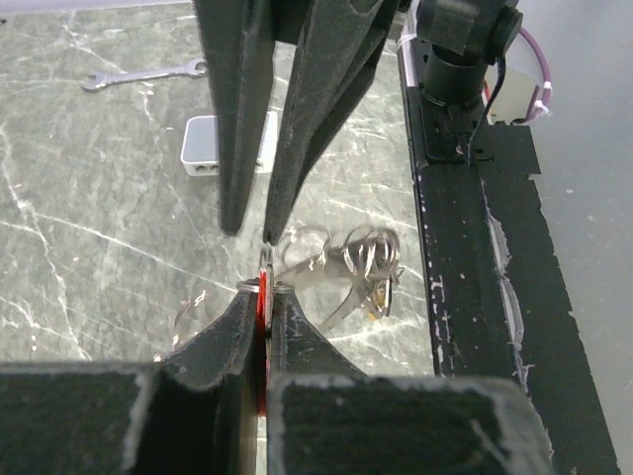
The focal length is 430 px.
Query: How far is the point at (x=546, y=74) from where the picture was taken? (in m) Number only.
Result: 0.51
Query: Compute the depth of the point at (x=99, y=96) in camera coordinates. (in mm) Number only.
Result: 542
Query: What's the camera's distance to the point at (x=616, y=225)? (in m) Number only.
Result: 0.41
